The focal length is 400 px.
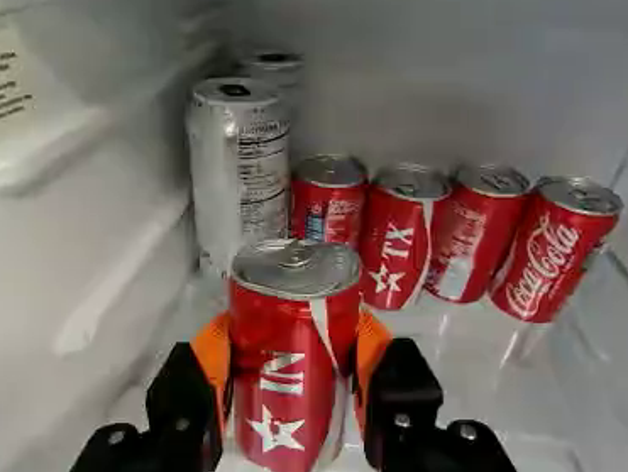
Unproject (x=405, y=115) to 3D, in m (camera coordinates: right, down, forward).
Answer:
(0.082, -0.108, 0.377)

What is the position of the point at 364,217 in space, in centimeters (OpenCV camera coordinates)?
(3.6, -1.3, 29.3)

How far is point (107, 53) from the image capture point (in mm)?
188

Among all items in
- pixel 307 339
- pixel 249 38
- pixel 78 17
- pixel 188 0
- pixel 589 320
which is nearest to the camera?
pixel 307 339

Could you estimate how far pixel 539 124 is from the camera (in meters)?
0.372

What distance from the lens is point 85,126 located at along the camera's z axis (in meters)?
0.176

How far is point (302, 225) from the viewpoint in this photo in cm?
28.6

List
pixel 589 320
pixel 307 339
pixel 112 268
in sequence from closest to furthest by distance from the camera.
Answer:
pixel 307 339 → pixel 112 268 → pixel 589 320

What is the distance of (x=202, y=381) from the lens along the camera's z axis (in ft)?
0.439

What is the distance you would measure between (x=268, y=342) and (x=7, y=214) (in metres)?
0.106

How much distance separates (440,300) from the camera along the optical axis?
1.170 feet

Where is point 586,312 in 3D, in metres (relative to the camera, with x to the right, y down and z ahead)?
(0.281, 0.079, 0.425)

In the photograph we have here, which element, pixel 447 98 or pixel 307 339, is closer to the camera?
pixel 307 339

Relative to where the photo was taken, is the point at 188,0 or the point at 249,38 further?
the point at 249,38

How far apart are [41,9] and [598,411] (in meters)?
0.504

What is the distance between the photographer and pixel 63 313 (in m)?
0.174

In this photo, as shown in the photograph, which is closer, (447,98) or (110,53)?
(110,53)

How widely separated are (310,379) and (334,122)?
28.4cm

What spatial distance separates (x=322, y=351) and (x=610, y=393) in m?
0.366

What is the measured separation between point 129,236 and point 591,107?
0.384 metres

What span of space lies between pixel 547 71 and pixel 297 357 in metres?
0.338

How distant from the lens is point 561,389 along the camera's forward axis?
1.423ft

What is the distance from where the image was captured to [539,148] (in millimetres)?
383
